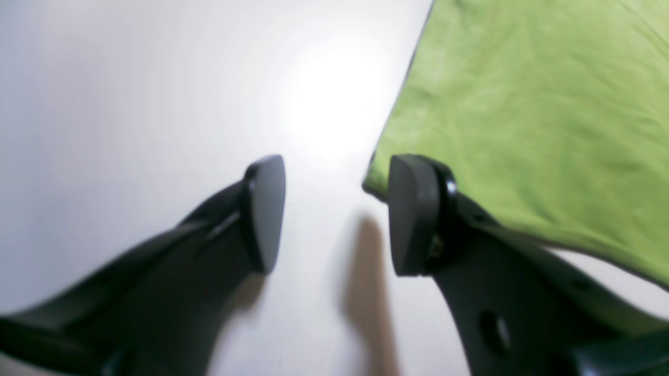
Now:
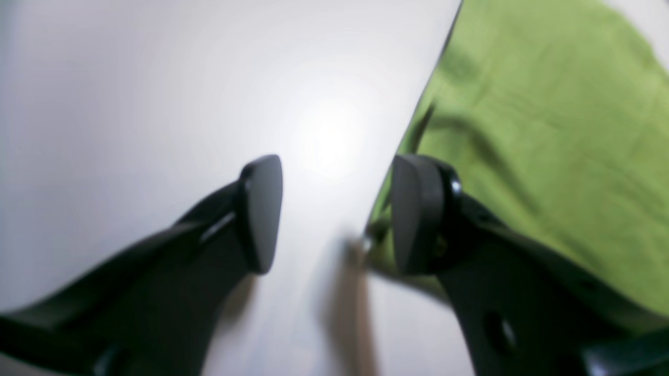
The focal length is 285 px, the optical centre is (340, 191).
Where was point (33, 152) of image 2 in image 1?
[58, 26]
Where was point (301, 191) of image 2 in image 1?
[331, 68]
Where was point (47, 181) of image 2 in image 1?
[74, 54]
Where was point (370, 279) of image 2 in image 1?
hidden
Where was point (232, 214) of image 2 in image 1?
on the gripper
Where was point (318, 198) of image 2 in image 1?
[349, 75]
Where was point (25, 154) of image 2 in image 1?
[50, 28]
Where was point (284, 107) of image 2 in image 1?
out of view
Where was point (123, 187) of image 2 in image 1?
[150, 60]
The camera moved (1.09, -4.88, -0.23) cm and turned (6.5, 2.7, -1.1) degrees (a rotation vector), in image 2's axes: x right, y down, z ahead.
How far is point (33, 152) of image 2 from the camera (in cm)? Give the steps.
Same point in image 1: (58, 26)
Lens distortion: too large to triangulate
Estimated depth ≈ 14.0 cm
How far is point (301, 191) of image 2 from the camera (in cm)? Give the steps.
Same point in image 1: (331, 68)
Lens distortion: small
Corrected for the turn = (331, 68) rotated by (-6.5, -2.7, 1.1) degrees = (320, 104)
Parallax in y = 104 - 191 = -87 px
Pixels from centre = 104 - 191 = -87 px
Depth = (focal length · move down - pixels from centre · move ahead) / parallax = (285 · (-4.88) - (-87) · (-0.23)) / (-87) = (-1390.8 - 20.01) / (-87) = -1410.81 / (-87) = 16.2 cm
